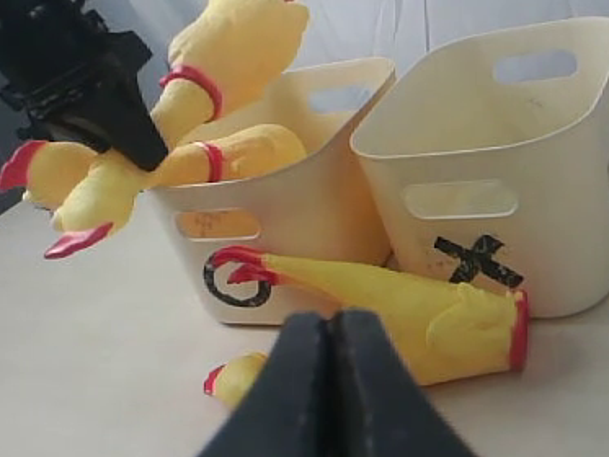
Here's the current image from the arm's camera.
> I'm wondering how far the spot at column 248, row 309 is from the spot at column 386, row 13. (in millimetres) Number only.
418
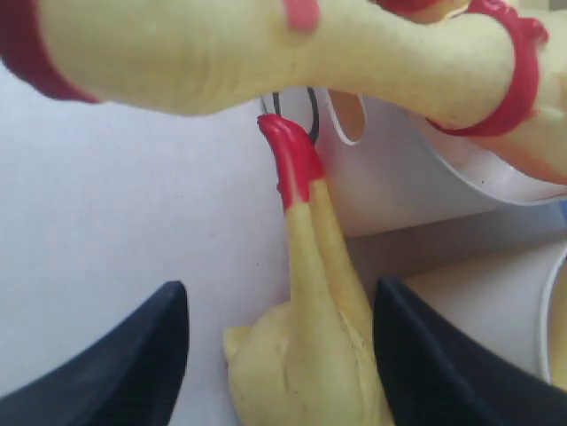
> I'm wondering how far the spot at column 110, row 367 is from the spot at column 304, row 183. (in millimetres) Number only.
130
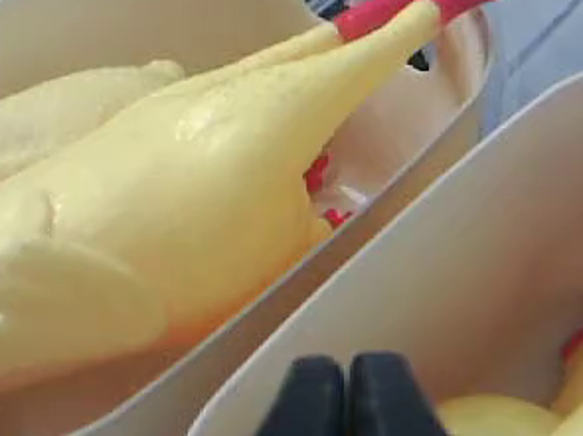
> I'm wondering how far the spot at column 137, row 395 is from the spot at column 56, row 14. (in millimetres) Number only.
195
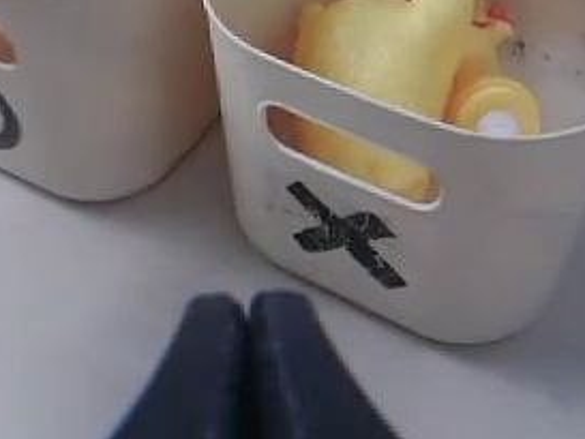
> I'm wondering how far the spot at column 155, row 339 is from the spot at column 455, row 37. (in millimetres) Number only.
192
